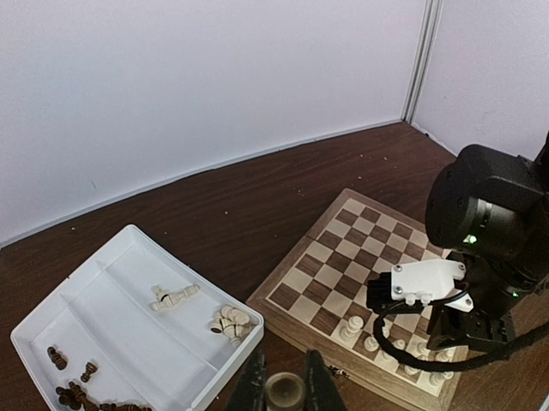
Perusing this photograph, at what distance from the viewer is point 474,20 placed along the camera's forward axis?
510 millimetres

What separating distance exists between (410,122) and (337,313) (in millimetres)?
743

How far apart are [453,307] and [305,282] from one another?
0.198 meters

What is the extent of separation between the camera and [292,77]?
0.579 meters

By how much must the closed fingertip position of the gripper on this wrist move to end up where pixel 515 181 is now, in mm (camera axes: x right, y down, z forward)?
(131, -71, 34)

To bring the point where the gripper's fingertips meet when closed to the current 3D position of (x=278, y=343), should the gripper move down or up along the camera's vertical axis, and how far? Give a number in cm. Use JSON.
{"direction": "down", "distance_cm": 11.1}

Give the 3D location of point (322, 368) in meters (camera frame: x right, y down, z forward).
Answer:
(0.012, 0.047, 0.079)

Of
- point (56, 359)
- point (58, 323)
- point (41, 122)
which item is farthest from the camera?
point (41, 122)

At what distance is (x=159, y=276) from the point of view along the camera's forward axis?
0.399m

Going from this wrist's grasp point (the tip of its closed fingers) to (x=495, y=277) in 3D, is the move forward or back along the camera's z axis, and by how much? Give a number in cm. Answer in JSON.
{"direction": "forward", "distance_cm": 9.0}

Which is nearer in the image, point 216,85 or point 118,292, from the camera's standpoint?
point 118,292

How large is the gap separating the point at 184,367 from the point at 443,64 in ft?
3.000

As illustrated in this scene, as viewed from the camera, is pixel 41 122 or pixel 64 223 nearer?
pixel 41 122

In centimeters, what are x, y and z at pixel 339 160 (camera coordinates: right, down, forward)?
(12.6, -11.9, 62.6)

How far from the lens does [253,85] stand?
54.9 centimetres

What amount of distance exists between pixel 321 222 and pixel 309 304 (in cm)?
14.7

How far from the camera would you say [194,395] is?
282 mm

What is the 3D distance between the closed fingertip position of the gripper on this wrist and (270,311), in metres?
0.263

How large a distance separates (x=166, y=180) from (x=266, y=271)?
1.013ft

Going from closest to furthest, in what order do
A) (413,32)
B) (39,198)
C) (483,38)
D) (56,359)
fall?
(56,359) → (39,198) → (483,38) → (413,32)

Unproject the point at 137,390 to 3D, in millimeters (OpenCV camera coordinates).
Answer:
(-176, 215, 277)

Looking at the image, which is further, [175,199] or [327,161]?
[327,161]

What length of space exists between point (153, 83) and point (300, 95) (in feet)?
1.059

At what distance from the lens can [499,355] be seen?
0.173 meters

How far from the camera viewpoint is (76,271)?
0.351 meters

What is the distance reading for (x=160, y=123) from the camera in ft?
1.649

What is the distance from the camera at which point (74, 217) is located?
1.591ft
